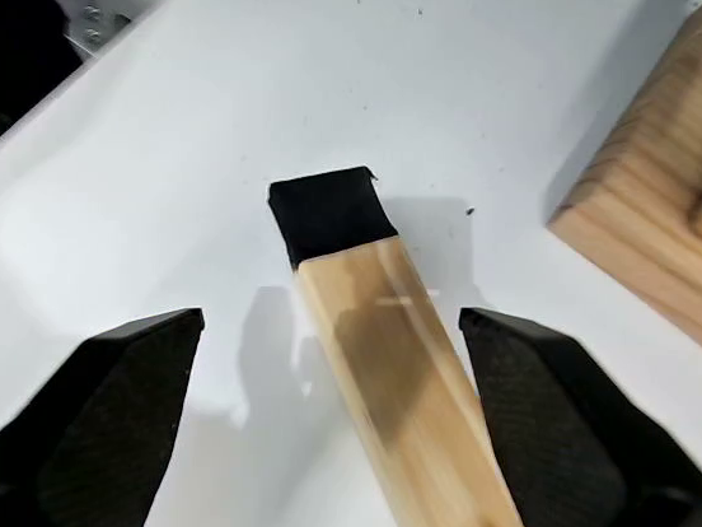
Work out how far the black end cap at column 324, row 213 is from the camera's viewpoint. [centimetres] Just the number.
15.0
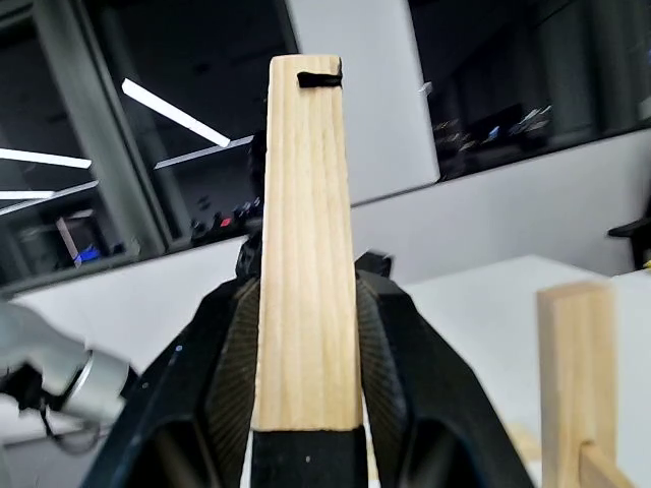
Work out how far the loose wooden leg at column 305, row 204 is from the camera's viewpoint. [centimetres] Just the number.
9.9
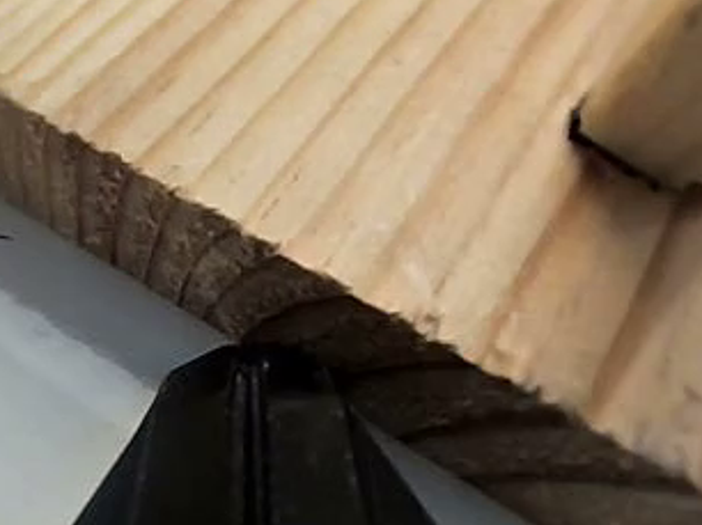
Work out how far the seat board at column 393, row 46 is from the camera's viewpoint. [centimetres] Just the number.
10.6
